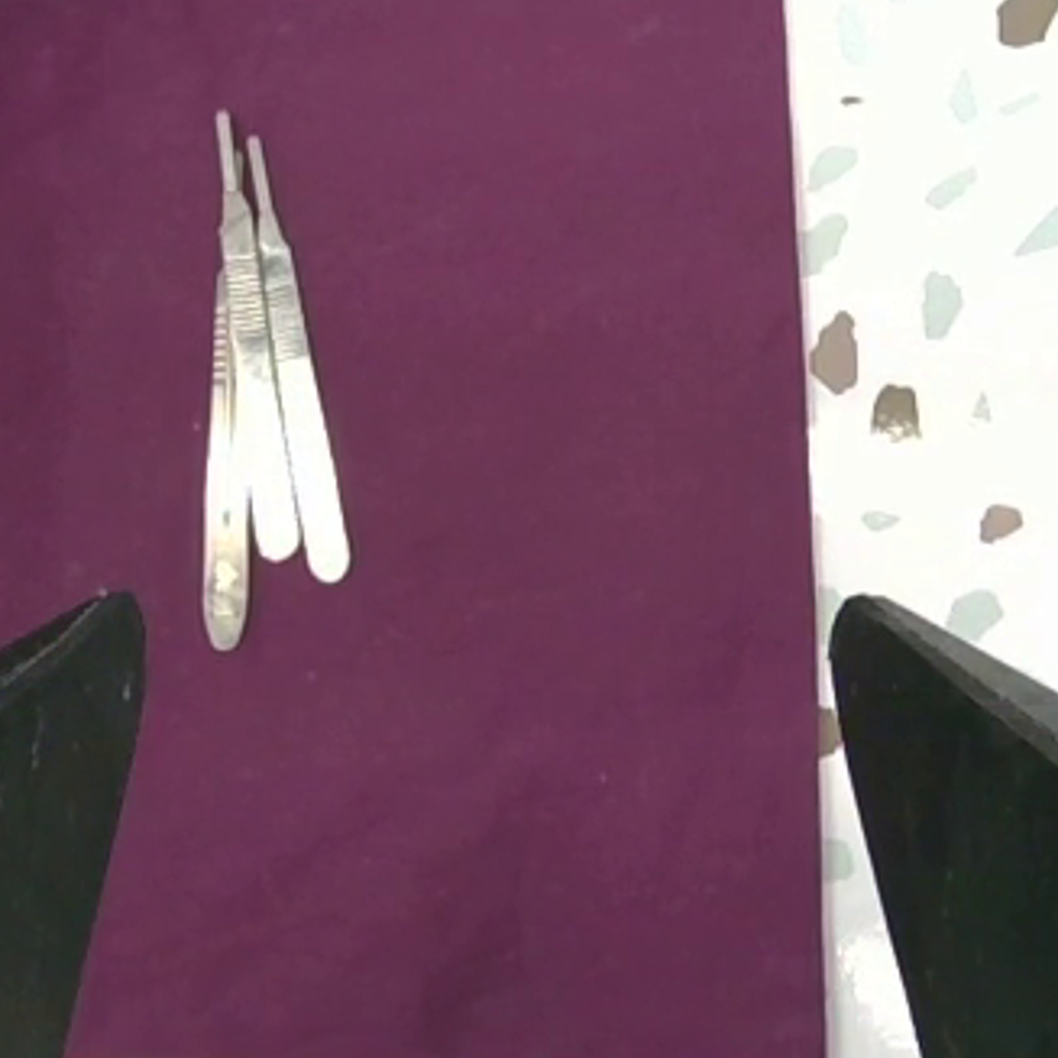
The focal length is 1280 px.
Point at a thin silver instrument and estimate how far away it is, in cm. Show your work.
Position in the image: (312, 454)
Edge pixels: (252, 137), (332, 579)
Apparent size = sqrt((332 - 252)^2 + (579 - 137)^2) = 449 px
True size: about 12.4 cm
Depth = focal length * true size / apparent size = 1280 * 12.4 / 449 = 35.3 cm
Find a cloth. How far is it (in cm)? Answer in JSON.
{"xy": [483, 813], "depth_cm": 31.6}
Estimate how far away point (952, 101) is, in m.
0.322
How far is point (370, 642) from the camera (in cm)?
32.6
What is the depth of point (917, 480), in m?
0.311
